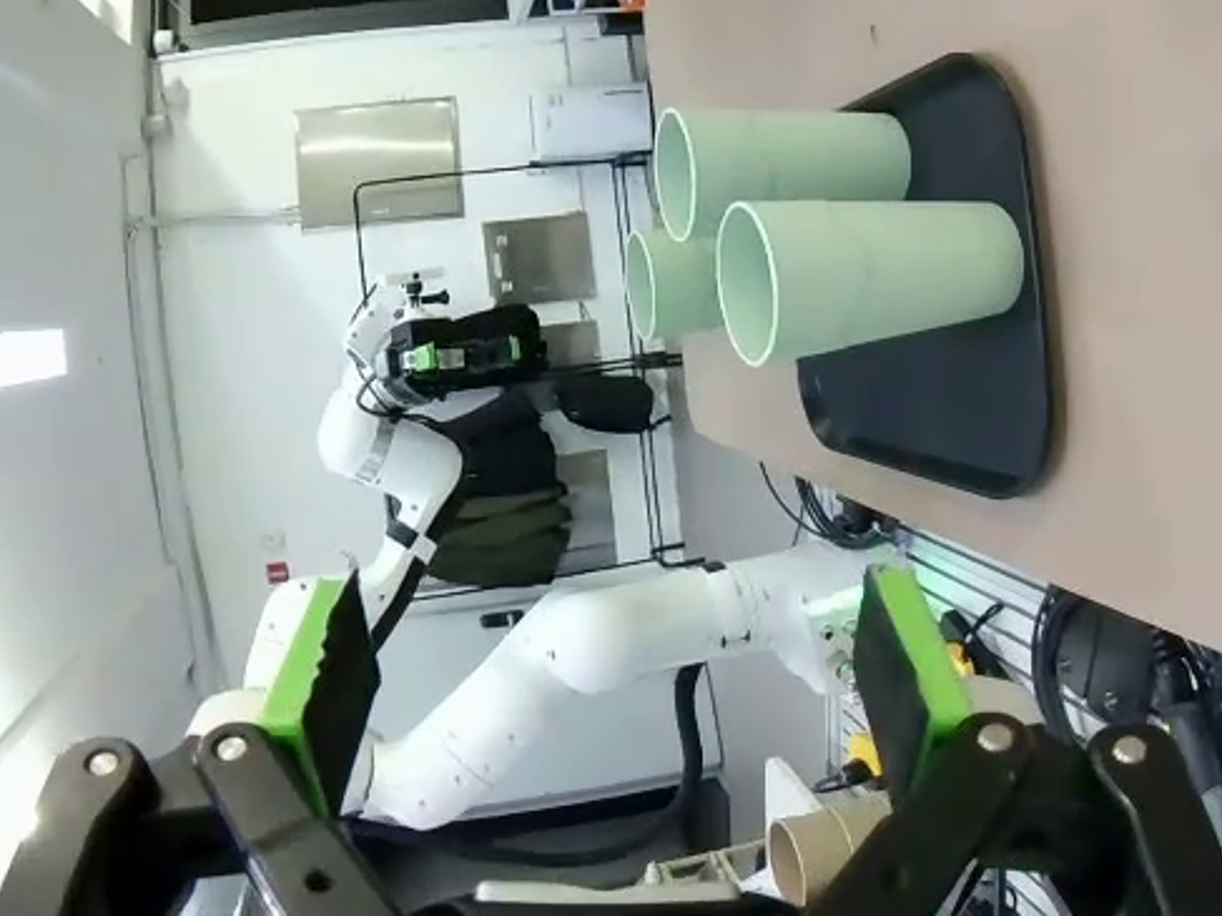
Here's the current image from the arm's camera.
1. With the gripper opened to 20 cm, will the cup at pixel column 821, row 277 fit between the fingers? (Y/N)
Y.
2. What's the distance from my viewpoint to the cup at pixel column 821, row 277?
17.1 in.
